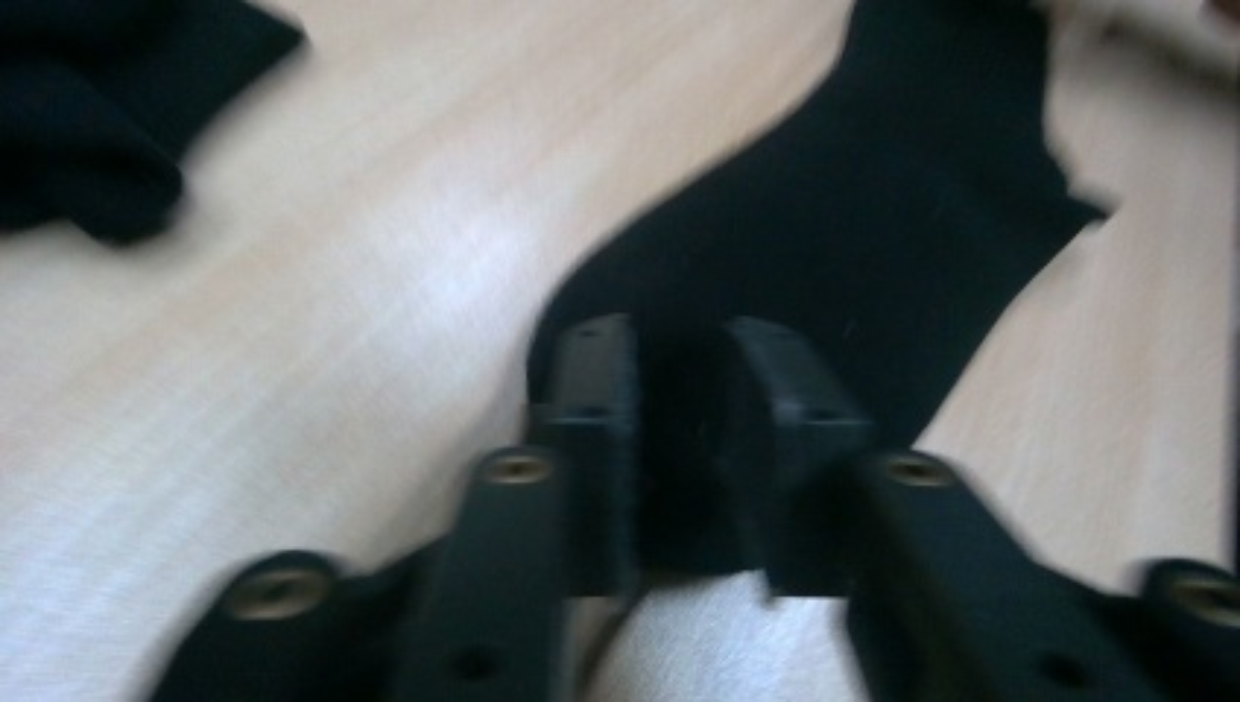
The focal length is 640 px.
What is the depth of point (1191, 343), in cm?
17.7
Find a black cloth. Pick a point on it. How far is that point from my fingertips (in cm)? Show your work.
Where the fingertips would meet: pixel (674, 393), depth ≈ 11.4 cm
Black cloth: pixel (867, 232), depth ≈ 16.2 cm
Forward = object depth - fingertip depth = 16.2 - 11.4 = 4.8 cm
Right of the fingertips ≈ 5.4 cm
Down from the fingertips ≈ -3.8 cm
Straight-line distance = sqrt(forward^2 + right^2 + down^2) = sqrt(4.8^2 + 5.4^2 + (-3.8)^2) = 8.2 cm
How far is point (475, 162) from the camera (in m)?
0.150
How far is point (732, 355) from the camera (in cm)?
9.6
